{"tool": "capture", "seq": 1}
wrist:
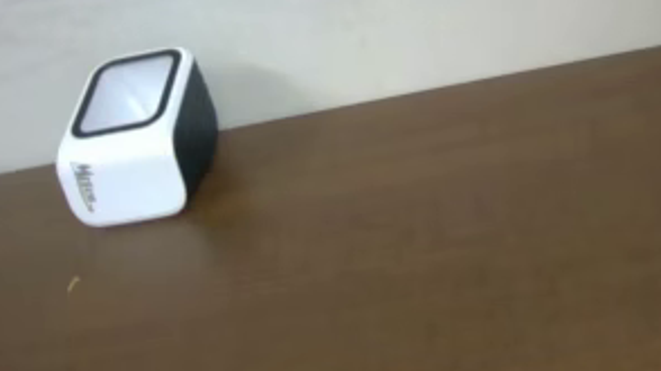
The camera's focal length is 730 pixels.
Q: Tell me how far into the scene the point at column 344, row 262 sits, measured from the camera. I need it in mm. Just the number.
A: 443
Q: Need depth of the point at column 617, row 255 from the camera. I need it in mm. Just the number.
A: 372
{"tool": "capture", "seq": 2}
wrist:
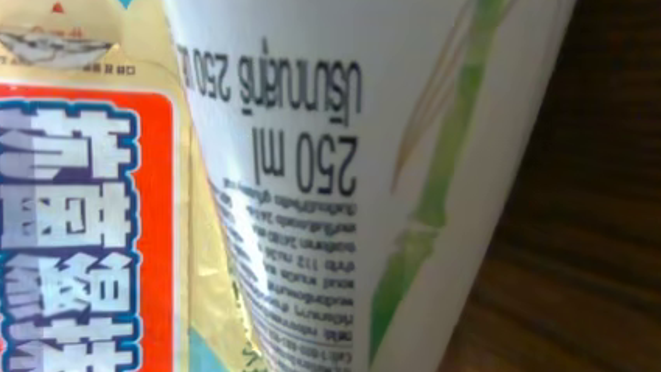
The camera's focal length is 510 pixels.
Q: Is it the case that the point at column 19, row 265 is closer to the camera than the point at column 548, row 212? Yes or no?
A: No.
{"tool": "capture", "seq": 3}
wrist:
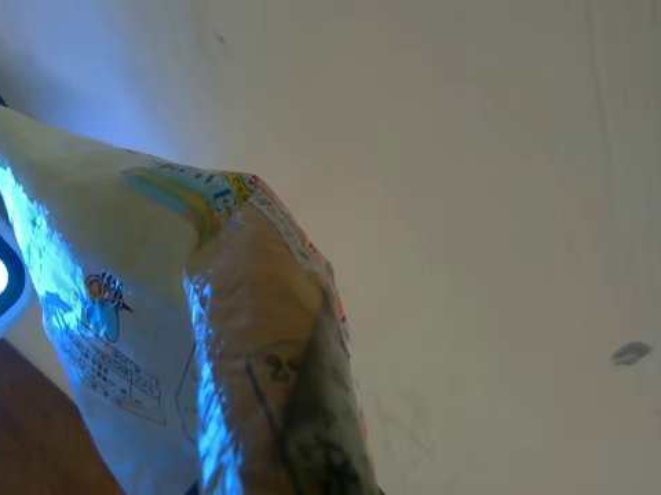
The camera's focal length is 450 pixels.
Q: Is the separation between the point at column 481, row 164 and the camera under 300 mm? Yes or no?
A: Yes.
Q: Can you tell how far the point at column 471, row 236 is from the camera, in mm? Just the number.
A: 234
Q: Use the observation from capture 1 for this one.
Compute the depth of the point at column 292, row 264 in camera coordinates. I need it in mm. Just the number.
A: 457
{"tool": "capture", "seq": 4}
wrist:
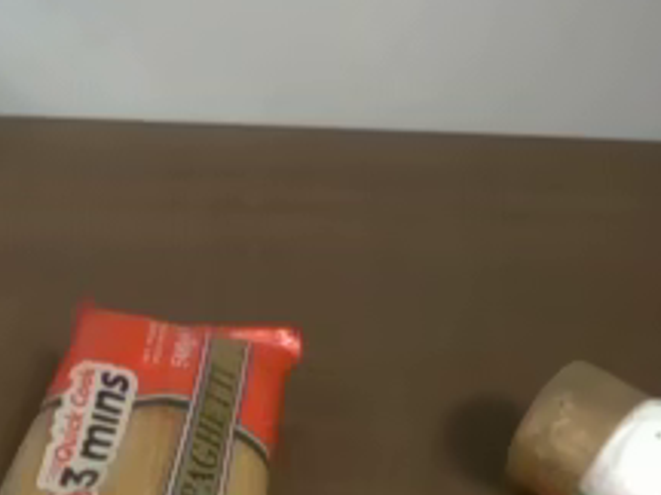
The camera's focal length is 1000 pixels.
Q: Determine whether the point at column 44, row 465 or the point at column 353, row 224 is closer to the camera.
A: point at column 44, row 465
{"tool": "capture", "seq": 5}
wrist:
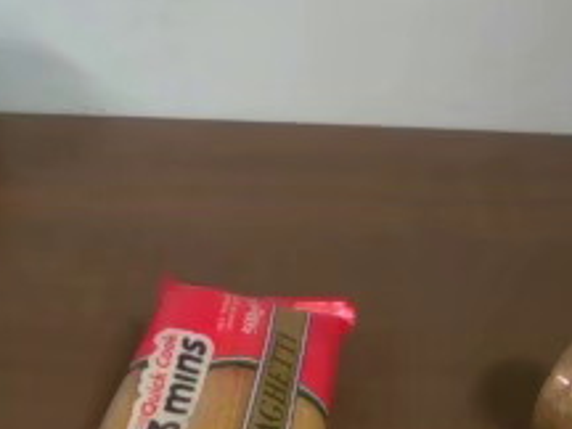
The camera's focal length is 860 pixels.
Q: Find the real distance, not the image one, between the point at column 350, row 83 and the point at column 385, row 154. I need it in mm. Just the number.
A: 62
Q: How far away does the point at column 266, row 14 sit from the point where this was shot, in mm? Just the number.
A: 594
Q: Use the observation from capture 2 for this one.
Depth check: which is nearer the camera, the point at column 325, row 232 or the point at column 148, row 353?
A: point at column 325, row 232
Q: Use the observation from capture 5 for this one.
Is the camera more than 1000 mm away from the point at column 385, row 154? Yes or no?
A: No.
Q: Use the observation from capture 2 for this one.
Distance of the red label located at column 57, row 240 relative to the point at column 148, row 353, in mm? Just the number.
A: 31
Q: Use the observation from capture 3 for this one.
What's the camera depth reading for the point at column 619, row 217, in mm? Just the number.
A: 233
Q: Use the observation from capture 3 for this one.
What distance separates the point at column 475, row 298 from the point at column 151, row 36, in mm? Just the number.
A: 207
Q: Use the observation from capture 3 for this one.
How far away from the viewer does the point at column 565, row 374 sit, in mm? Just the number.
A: 288
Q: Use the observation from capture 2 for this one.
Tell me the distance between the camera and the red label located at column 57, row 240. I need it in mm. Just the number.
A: 104
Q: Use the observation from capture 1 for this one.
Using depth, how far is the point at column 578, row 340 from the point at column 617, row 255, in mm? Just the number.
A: 66
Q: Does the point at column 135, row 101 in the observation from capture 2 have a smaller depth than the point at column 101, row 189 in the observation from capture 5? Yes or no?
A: Yes.
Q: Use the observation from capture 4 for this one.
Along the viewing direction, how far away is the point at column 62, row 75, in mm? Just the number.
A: 603
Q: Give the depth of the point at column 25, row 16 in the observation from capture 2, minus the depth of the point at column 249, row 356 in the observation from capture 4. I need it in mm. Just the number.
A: -256
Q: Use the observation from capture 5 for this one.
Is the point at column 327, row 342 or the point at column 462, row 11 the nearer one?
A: point at column 327, row 342
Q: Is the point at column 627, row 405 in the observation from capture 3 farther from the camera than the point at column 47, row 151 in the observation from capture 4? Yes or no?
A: No.
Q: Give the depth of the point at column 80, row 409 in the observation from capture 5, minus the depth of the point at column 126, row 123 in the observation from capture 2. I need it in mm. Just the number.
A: 254
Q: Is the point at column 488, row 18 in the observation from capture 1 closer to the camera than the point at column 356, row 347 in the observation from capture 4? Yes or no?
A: No.
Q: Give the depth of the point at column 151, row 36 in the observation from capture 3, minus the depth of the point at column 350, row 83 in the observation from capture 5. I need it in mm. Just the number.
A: -441
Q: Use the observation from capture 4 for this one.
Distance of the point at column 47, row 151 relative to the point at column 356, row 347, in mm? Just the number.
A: 246
